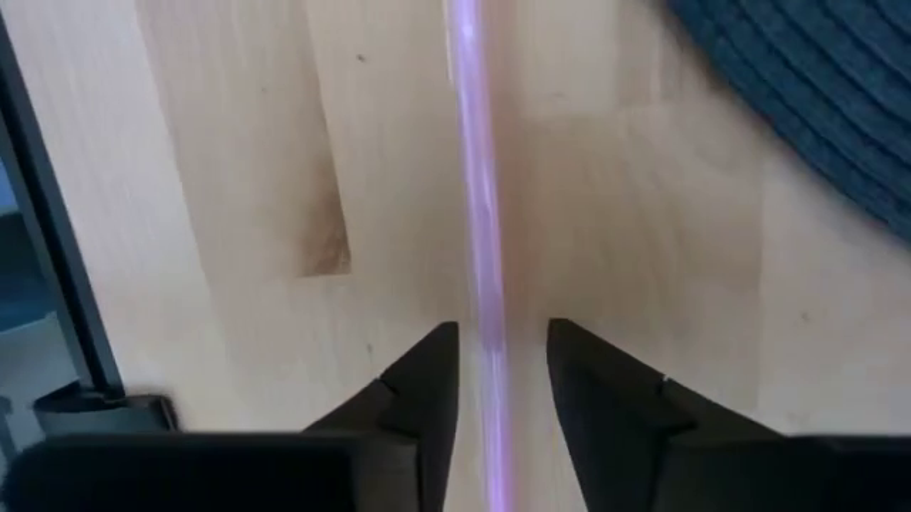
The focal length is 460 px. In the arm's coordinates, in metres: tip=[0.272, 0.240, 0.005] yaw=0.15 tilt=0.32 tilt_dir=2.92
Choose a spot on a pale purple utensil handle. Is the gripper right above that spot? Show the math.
Pale purple utensil handle: at (466, 23)
Where the gripper would land: (505, 331)
Offset right in the image ≈ -0.010 m
Offset up in the image ≈ 0.070 m
Image right, in the arm's axes = (cos(yaw), sin(yaw)) = (cos(0.15), sin(0.15)) = (0.989, 0.149)
Image up, in the arm's axes = (-sin(yaw), cos(yaw)) = (-0.149, 0.989)
Move = offset right · image right + offset up · image up = -0.010 · (0.989, 0.149) + 0.070 · (-0.149, 0.989) = (-0.020, 0.068) m
Target = tip + move = (0.272, 0.240) + (-0.020, 0.068) = (0.252, 0.308) m
Distance to move = √((-0.020)² + 0.068²) = 0.071 m
Lined up (within 0.02 m)? 0.071 ≥ 0.02, so no
